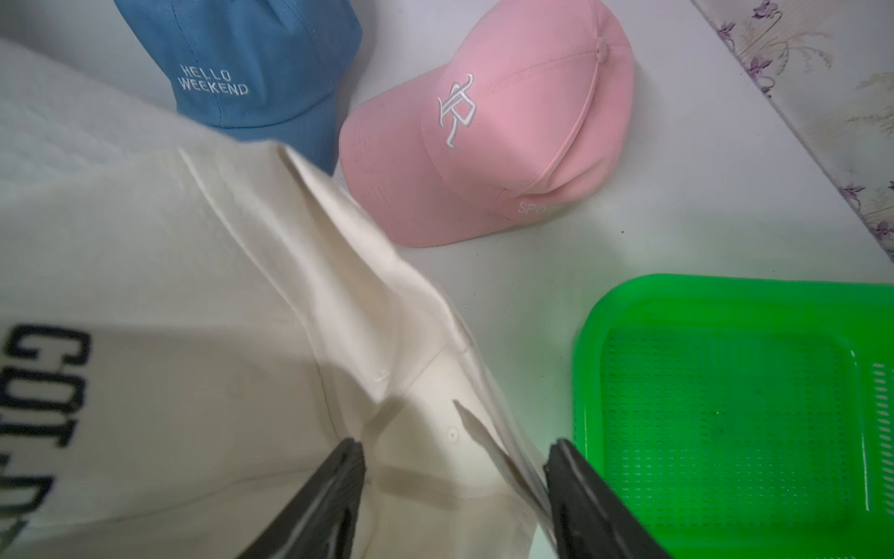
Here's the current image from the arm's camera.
Question: If the robot exchanged the positions of the pink cap located at (489,142) and the blue cap located at (253,61), would the pink cap located at (489,142) appear on the left or right of the blue cap located at (253,61)?
Answer: Left

Question: Scanning the photo from its right edge to its left, does the centre come after or before the green basket located at (734,379)?
Answer: After

Question: If you cut the photo in half but wanted to keep the blue cap located at (253,61), which half would you keep, left or right?
Answer: Left

Question: Scanning sideways across the image, starting from which edge, left or right, would the green basket located at (734,379) turn up sooner?
Answer: Right

